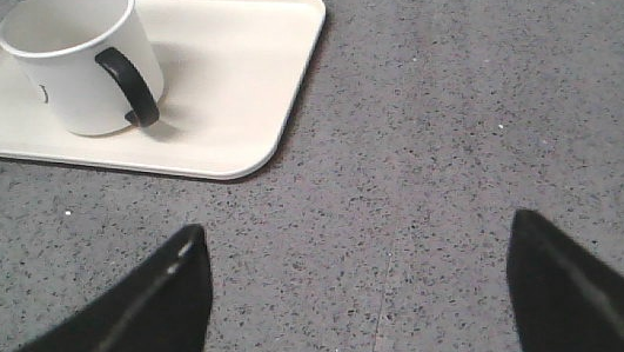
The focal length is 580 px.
How far left/right must the TCP travel to sit in line with the white mug? A rough figure will do.

9 in to the left

The handle is on the left or the right of the end effector?

Left

How far away does the white mug sit from the point where this was shot? A rough figure will do.

18 in

